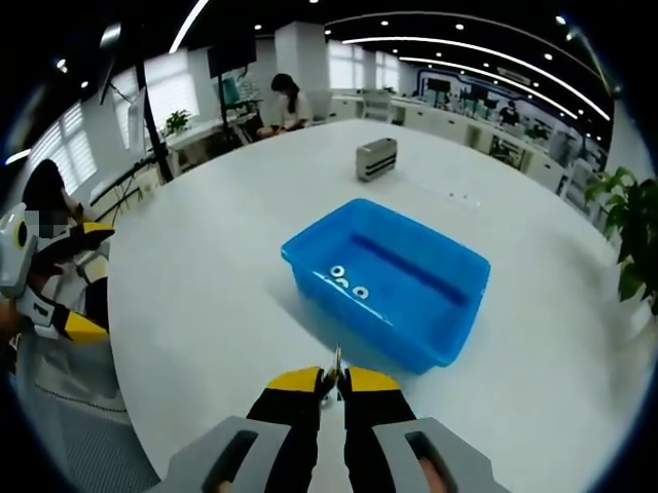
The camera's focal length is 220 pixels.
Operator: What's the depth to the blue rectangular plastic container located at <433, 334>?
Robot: ~18.0 centimetres
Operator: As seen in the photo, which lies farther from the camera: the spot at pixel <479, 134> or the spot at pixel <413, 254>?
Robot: The spot at pixel <479, 134>
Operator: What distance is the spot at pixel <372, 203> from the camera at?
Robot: ~23.7 centimetres
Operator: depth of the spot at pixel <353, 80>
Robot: ~405.4 centimetres
